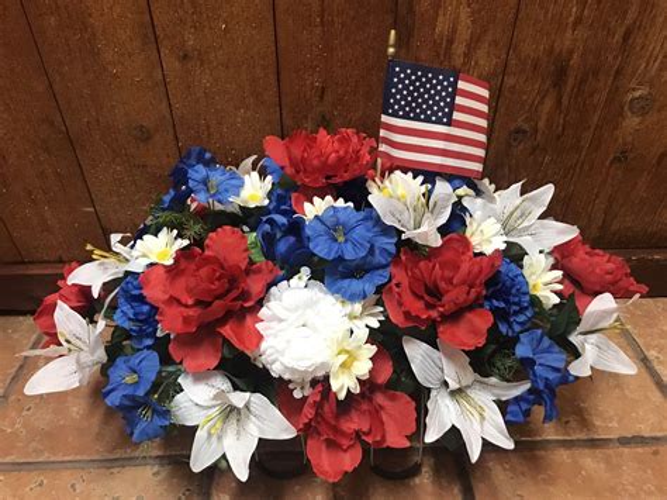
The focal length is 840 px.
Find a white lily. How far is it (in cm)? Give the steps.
Pixel: (460, 396)
Opposite edges: (404, 337), (510, 448)
Size in the image = √((510 − 404)² + (448 − 337)²) = 153 px
True size ≈ 14.7 cm
Distance from the camera = focal length × true size / size in the image = 840 × 14.7 / 153 = 80.7 cm
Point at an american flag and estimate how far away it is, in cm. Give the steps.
Pixel: (434, 120)
Opposite edges: (387, 75), (483, 165)
Size in the image = √((483 − 387)² + (165 − 75)²) = 132 px
True size ≈ 13.2 cm
Distance from the camera = focal length × true size / size in the image = 840 × 13.2 / 132 = 84.0 cm
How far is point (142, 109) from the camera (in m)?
0.963
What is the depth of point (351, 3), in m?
0.893
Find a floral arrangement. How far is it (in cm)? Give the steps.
Pixel: (334, 307)
Opposite edges: (38, 316), (646, 290)
Size in the image = √((646 − 38)² + (316 − 290)²) = 609 px
True size ≈ 58.8 cm
Distance from the camera = focal length × true size / size in the image = 840 × 58.8 / 609 = 81.1 cm
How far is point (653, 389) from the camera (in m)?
0.994
